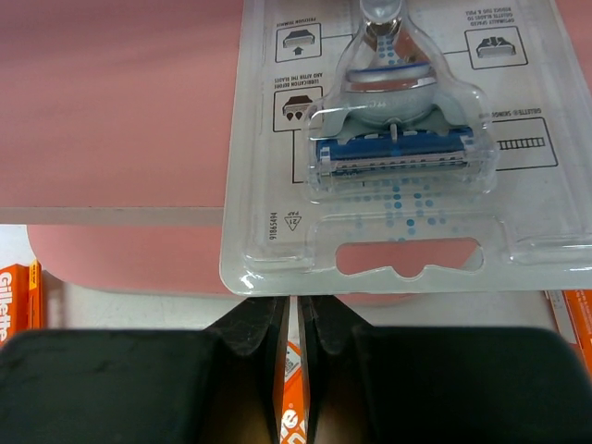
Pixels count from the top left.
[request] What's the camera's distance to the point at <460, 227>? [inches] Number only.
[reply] 3.5
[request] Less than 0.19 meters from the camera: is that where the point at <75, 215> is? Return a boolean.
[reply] true
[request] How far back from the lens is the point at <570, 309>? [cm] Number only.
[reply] 22.6
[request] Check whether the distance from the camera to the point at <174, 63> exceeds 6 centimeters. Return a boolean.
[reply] true
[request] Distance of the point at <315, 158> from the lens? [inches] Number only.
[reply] 3.8
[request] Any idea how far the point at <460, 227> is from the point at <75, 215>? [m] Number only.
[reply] 0.118
